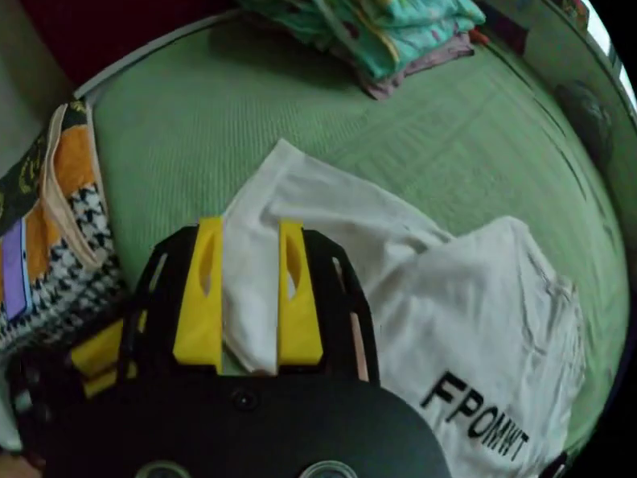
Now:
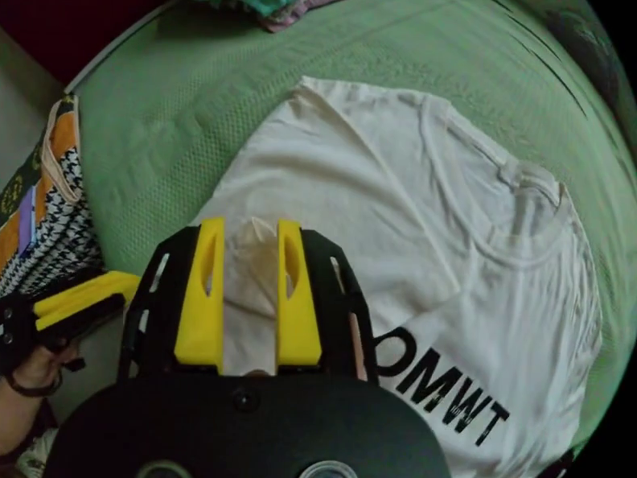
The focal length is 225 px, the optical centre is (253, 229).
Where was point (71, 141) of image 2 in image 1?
[87, 172]
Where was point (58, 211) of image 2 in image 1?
[69, 276]
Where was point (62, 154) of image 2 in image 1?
[74, 191]
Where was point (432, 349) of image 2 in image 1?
[505, 414]
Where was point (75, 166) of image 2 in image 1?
[97, 215]
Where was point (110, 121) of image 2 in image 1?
[161, 162]
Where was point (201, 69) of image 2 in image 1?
[306, 124]
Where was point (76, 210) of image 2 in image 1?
[97, 276]
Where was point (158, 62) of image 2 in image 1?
[229, 90]
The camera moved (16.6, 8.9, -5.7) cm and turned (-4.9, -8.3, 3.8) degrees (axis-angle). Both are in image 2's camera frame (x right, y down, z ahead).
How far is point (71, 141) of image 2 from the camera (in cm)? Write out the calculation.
Same point in image 1: (87, 172)
Lens distortion: too large to triangulate
Estimated depth ≈ 34.8 cm
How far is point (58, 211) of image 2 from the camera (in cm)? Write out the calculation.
Same point in image 1: (69, 276)
Lens distortion: too large to triangulate
Estimated depth ≈ 33.1 cm
